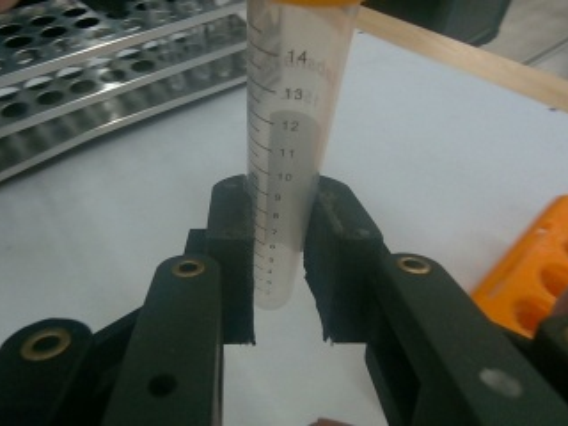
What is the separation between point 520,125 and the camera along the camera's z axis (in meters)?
0.316

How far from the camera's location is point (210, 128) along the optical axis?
0.301m

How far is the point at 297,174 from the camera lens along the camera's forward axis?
0.266 feet

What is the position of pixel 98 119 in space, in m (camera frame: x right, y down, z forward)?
(-0.137, -0.069, 0.273)

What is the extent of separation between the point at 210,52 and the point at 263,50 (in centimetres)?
26.0

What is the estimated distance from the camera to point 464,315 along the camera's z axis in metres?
0.063

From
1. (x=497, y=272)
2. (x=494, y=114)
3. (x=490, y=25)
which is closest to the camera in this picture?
(x=497, y=272)

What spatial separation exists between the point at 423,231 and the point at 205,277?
0.196 meters

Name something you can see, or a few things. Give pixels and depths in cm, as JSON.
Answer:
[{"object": "tube", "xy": [286, 134], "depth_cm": 7.4}]

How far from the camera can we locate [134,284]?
20.5cm

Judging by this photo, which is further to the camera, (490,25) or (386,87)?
(490,25)

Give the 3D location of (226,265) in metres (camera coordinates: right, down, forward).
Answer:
(-0.012, 0.011, 0.077)

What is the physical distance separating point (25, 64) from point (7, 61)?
0.046 feet

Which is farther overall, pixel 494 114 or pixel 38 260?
pixel 494 114

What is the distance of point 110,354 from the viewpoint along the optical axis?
0.064m

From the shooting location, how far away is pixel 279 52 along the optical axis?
0.063 m

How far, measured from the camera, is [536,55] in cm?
192.0

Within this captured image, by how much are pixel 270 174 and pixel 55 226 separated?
204mm
